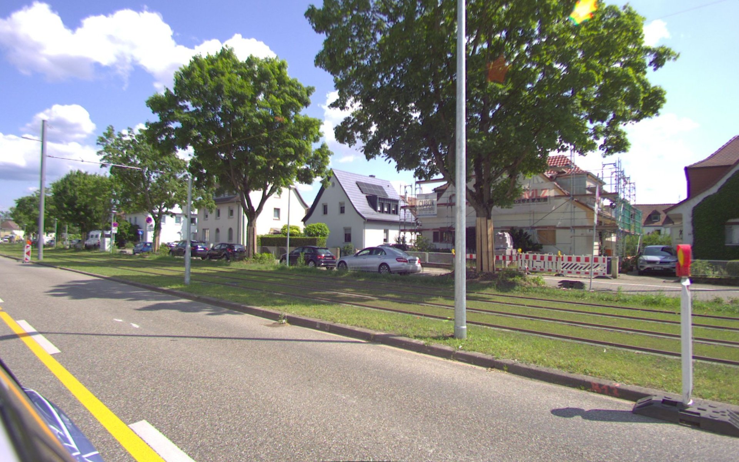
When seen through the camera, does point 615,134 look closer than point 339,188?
Yes

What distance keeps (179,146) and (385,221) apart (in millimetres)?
21664

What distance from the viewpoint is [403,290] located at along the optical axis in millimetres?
12956

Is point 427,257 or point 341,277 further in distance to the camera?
point 427,257

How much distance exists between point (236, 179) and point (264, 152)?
11.6 feet

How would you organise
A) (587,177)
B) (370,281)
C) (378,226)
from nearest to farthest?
(370,281)
(587,177)
(378,226)

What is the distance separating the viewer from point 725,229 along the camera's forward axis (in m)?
20.5

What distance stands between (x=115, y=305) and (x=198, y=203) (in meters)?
32.0

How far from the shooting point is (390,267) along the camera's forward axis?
1811cm

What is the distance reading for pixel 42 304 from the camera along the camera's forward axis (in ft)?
29.0

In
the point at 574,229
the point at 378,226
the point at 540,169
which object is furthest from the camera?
the point at 378,226

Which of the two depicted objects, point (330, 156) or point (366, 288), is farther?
point (330, 156)

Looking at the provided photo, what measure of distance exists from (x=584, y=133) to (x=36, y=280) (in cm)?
1987

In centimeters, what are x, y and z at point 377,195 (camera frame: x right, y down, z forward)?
(147, -369, 4310)

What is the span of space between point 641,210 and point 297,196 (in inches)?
1574

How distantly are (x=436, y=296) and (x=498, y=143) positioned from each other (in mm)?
6418

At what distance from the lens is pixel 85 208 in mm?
52949

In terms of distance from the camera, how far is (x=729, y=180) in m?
20.6

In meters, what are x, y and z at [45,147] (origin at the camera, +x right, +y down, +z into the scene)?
(-23.44, -5.89, 28.28)

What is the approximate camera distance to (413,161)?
1523 cm

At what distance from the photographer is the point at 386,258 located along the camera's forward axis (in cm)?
1850

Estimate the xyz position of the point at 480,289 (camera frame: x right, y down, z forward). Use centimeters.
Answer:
(397, 199, 1311)

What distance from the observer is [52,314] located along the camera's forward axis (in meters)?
7.54
